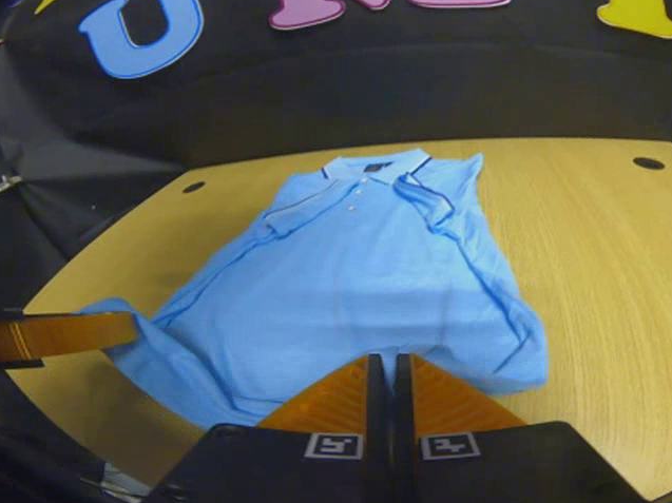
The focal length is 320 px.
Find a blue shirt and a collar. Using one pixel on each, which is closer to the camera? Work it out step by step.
Blue shirt: pixel (363, 272), depth ~ 30.4 cm
Collar: pixel (344, 169), depth ~ 53.5 cm
Comparison: 30.4 < 53.5
Closer to the camera: blue shirt
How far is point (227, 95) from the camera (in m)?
0.530
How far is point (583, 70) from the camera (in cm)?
39.5
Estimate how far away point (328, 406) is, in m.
0.095
